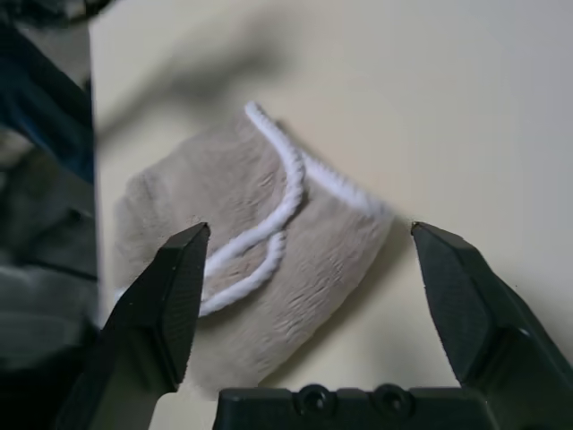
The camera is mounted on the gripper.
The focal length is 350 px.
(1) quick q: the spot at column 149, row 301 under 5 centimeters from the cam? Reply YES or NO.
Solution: NO
